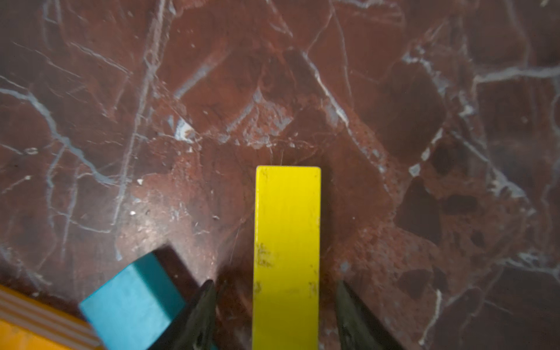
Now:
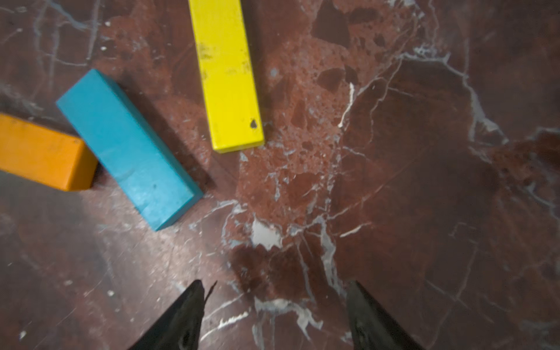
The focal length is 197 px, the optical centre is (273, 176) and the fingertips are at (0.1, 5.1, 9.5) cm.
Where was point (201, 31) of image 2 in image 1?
[263, 228]
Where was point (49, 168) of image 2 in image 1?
out of view
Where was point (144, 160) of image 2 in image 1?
out of view
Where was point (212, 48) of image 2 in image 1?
[274, 254]
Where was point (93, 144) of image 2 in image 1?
out of view
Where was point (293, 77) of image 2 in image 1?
[368, 275]
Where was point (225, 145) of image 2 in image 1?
out of view
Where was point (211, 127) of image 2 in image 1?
out of view
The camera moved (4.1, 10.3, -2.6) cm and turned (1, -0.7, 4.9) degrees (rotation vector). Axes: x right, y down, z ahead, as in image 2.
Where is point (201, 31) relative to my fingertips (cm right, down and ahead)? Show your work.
Match in image 1: (263, 228)
Lens distortion: small
Corrected for the turn = (263, 228) rotated by (-1, 0.7, -4.9) degrees = (270, 232)
Shift in y = 232 − 31 = 201 px
Pixels from centre = 232 − 176 = 56 px
Depth = (focal length × move down − pixels from centre × move ahead) / shift = (197 × 10.3 − 56 × (-2.6)) / 201 = (2029.1 − (-145.6)) / 201 = 2174.7 / 201 = 10.8 cm
Right of the camera ≈ -4.0 cm
Down from the camera ≈ -7.4 cm
From the fingertips = (right, down, depth) − fingertips = (-4.0, -7.4, 10.8) − (0.1, 5.1, 9.5) = (-4.1, -12.5, 1.3) cm
Would closing now pinch that exact spot? no
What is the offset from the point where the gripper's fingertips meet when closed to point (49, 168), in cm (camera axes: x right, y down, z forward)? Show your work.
Match in image 1: out of view, so can't triangulate
Estimated depth ≈ 11.1 cm
Right of the camera = (x − centre x) × depth / focal length = (49 − 273) × 11.1 / 197 = -12.6 cm
Down from the camera = (y − centre y) × depth / focal length = (168 − 176) × 11.1 / 197 = -0.5 cm
From the fingertips = (right, down, depth) − fingertips = (-12.6, -0.5, 11.1) − (0.1, 5.1, 9.5) = (-12.7, -5.6, 1.6) cm
Would closing now pinch that exact spot? no
